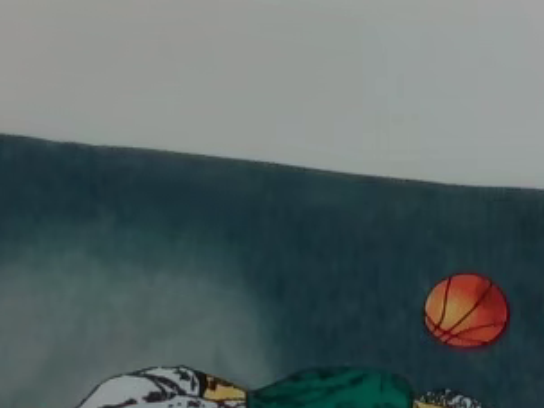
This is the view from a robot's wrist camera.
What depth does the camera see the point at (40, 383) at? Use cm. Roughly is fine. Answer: 35 centimeters
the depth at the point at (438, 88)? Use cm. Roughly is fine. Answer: 42 centimeters
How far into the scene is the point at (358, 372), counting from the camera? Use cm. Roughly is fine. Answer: 34 centimeters
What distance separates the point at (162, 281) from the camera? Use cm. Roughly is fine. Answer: 37 centimeters
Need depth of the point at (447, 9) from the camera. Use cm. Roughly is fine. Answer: 45 centimeters
